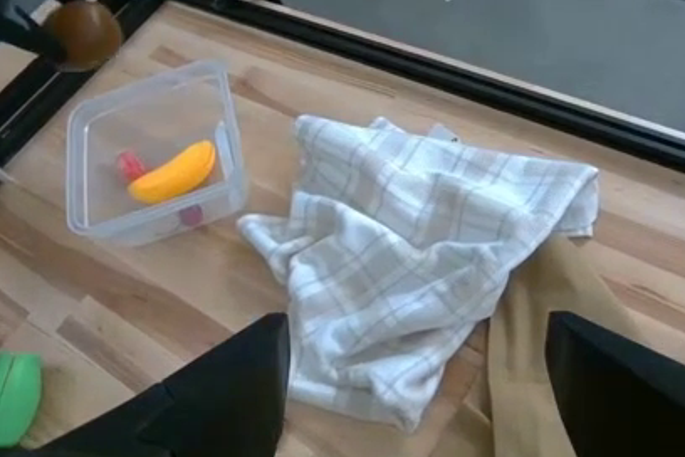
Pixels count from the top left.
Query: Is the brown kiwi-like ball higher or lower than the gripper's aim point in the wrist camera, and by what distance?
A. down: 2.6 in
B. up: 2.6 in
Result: B
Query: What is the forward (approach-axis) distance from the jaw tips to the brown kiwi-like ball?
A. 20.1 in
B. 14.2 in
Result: B
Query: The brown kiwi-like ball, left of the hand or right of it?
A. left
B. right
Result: A
